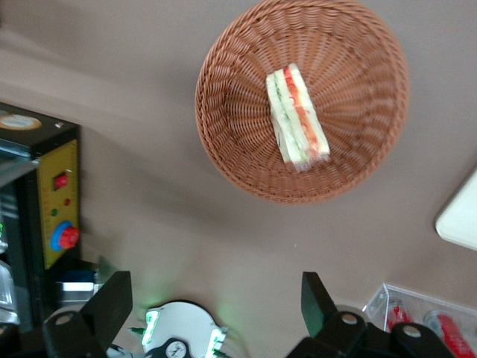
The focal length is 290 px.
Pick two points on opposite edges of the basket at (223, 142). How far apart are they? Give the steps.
Real size: about 29.1 cm
Opposite edges: (195, 101), (408, 101)
Size in the image = 408 - 195 = 213 px
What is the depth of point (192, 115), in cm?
48.1
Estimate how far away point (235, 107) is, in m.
0.457
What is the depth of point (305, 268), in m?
0.599
